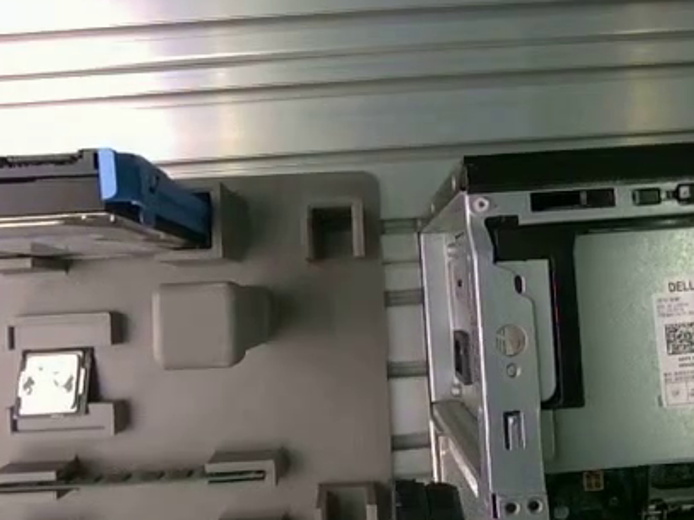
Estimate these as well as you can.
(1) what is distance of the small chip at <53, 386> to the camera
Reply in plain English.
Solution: The small chip at <53, 386> sits about 14.2 inches away.
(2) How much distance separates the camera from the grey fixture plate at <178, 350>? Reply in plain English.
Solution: I'd say 9.1 inches.
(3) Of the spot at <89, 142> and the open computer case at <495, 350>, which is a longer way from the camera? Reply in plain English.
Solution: My answer is the spot at <89, 142>.
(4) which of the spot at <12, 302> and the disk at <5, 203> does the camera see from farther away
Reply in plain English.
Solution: That would be the spot at <12, 302>.
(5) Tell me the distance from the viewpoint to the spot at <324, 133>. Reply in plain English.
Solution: Somewhere near 15.0 inches.
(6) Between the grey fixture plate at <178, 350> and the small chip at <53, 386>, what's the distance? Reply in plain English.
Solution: I get 6.5 inches.
